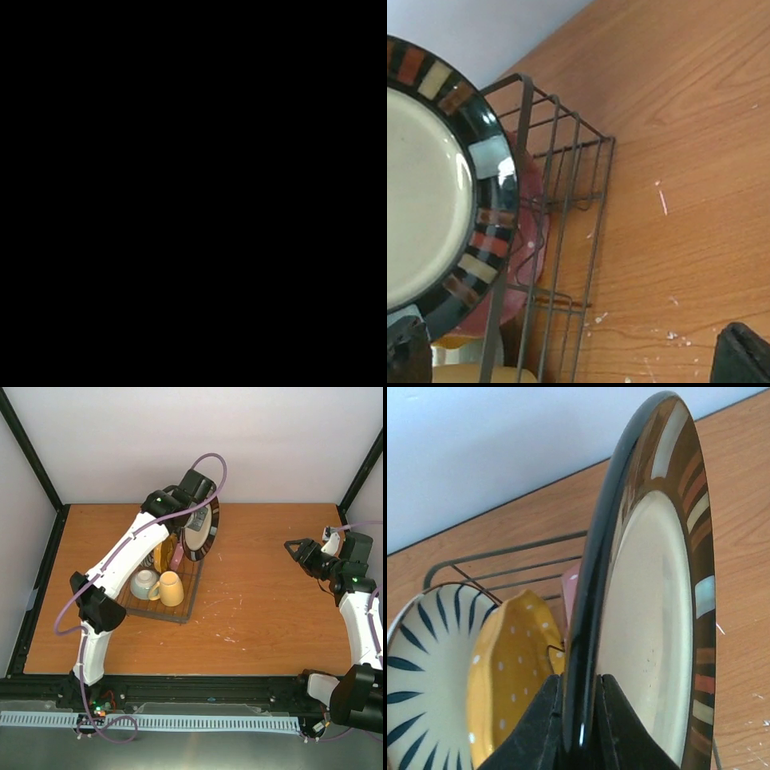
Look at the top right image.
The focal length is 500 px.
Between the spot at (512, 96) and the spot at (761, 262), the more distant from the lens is the spot at (512, 96).
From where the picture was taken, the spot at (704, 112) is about 39.9 cm away.
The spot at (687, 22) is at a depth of 44.0 cm.
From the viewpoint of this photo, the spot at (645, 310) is 39.8 cm away.
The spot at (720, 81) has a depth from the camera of 39.5 cm.
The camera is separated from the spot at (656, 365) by 37.8 cm.
